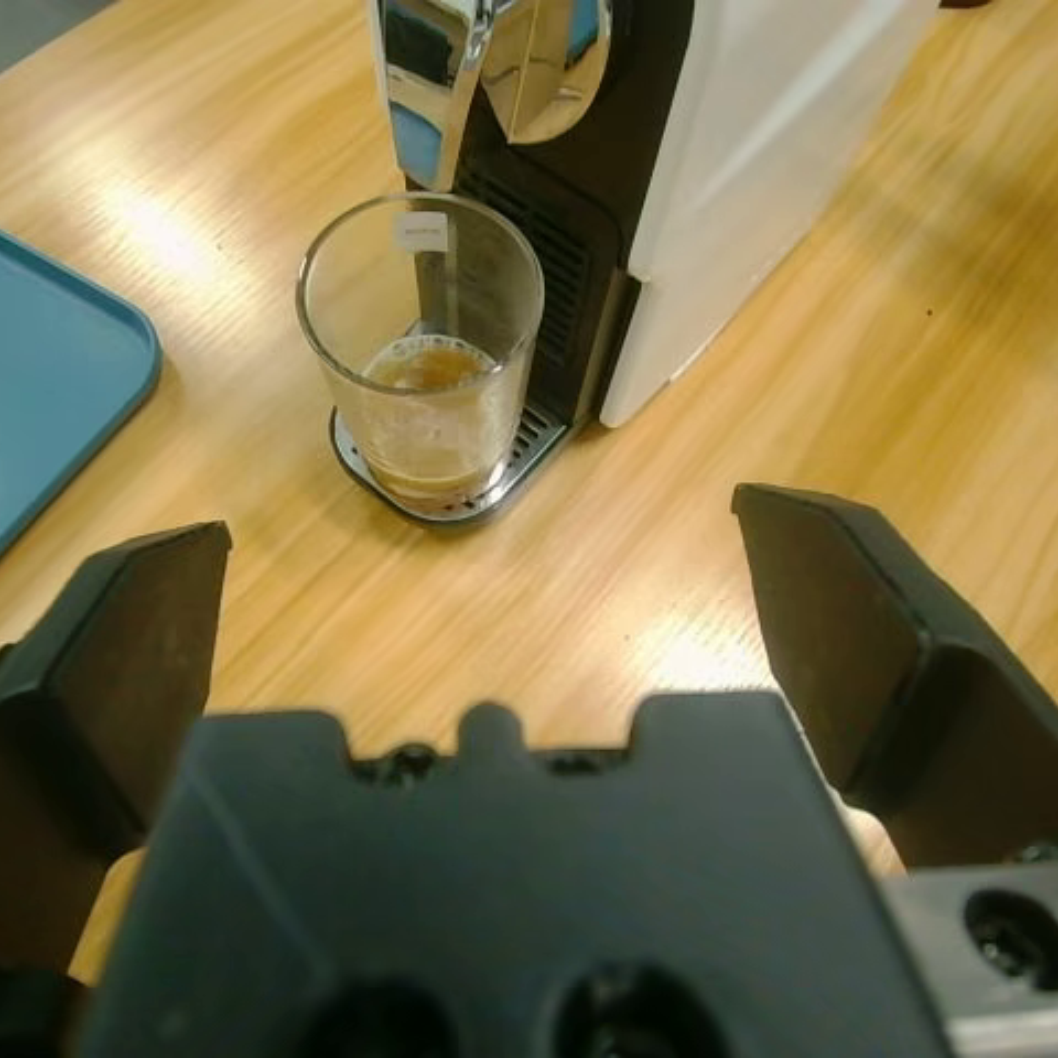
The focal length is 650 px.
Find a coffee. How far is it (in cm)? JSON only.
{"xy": [426, 419], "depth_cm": 19.9}
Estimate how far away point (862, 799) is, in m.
0.085
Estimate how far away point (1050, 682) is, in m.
0.263
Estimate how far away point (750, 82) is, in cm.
15.5
